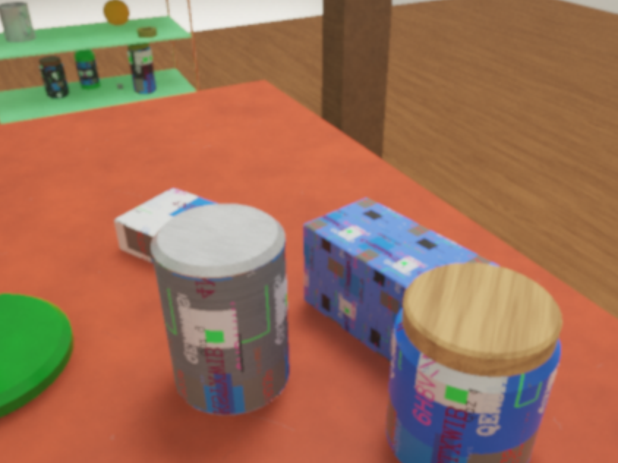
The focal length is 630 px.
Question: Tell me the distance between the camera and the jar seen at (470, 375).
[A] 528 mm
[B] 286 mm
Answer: B

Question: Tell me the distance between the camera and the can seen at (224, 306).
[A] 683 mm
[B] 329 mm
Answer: B

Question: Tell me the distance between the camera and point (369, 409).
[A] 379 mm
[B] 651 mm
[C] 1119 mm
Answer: A

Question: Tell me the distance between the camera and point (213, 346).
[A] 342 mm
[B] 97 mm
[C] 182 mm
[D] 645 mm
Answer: A

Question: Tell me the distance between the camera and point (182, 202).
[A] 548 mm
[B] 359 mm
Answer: A

